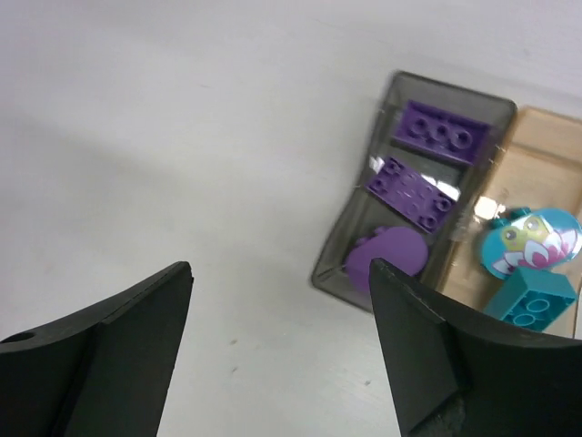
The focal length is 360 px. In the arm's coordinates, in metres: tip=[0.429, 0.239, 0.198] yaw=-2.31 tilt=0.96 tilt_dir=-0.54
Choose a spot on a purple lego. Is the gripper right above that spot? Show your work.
Purple lego: pixel (443, 134)
Spot straight below the gripper: (339, 254)
Gap right in the image ≈ 0.081 m
Gap up in the image ≈ 0.089 m
Image right, in the arm's axes = (cos(yaw), sin(yaw)) = (cos(-2.31), sin(-2.31)) = (-0.674, -0.739)
Image up, in the arm's axes = (-sin(yaw), cos(yaw)) = (0.739, -0.674)
Move = gap right × image right + gap up × image up = 0.081 × (-0.674, -0.739) + 0.089 × (0.739, -0.674) = (0.011, -0.120) m
New position = tip + move = (0.429, 0.239) + (0.011, -0.120) = (0.440, 0.119) m
Length of the move = √(0.011² + (-0.120)²) = 0.121 m
Lined up (within 0.02 m)? 0.121 ≥ 0.02, so no
